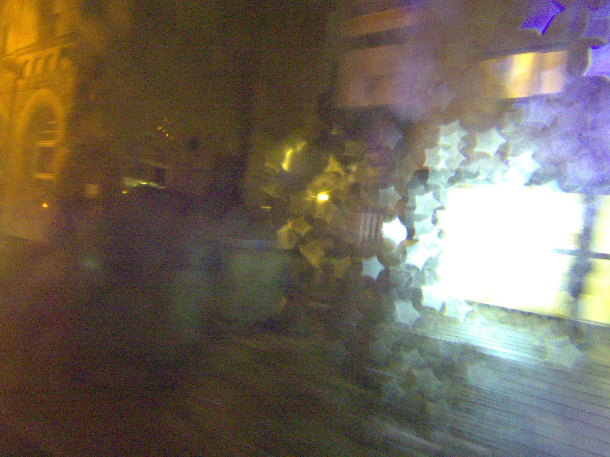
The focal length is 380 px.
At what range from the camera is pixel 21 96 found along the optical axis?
11.4 m

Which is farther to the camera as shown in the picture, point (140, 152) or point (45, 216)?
point (140, 152)

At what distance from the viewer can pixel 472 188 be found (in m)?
9.78

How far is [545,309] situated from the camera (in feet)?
28.4

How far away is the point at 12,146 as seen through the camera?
37.9ft

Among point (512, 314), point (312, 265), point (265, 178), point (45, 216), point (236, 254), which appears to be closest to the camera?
point (236, 254)

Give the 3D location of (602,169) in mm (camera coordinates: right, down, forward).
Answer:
(6369, -1206, 8155)

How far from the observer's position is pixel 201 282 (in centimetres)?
434

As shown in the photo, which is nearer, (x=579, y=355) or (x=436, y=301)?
(x=579, y=355)

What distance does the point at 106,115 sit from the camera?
10.6 m

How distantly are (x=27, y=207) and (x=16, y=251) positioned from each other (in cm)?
289

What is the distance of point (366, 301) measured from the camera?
378cm

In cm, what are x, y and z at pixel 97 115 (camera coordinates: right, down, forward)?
(-570, -298, 1036)

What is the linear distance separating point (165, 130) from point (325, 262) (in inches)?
318

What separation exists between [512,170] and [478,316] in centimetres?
356

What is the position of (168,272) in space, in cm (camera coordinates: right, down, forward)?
(-115, 36, 316)

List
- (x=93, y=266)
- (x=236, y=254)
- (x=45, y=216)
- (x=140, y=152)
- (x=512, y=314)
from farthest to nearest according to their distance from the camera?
(x=140, y=152)
(x=45, y=216)
(x=512, y=314)
(x=236, y=254)
(x=93, y=266)

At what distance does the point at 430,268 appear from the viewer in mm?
9757

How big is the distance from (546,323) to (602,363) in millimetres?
2437

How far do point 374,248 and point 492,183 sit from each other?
255 inches

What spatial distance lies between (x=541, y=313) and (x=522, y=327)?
1.95 metres

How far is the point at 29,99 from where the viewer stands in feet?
36.6
